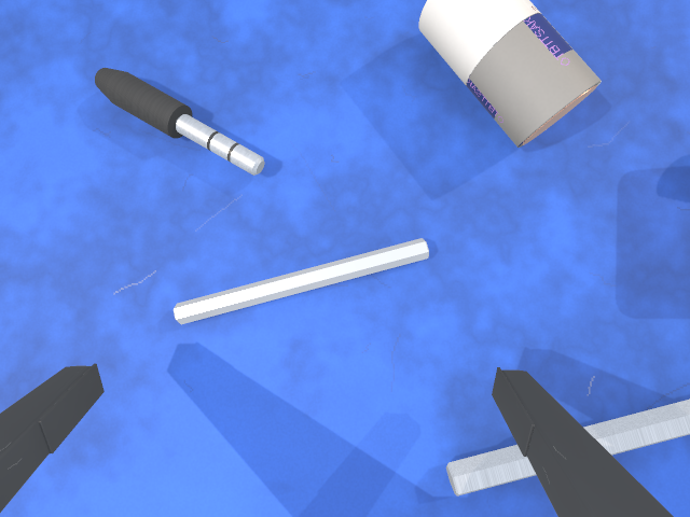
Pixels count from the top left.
Between the battery near (509, 61) and the spot at (623, 289), how far is it? [centimetres] Round it. Say it as you would aloud. Eight centimetres.
Range to the plug near (171, 116)? [centimetres] Round it. Say it as you would aloud. Twelve centimetres.
What distance is there between the spot at (194, 273) and the plug near (171, 116)? [centimetres] Round it. Say it as you would aloud. Five centimetres.
Measure how far the spot at (49, 204) and the spot at (280, 61) are from each other. [centimetres] Round it. Say it as you would aloud. Nine centimetres.
quick q: the spot at (49, 204) farther from cam than the battery near (509, 61)? Write 1 for yes and 0 for no. 1
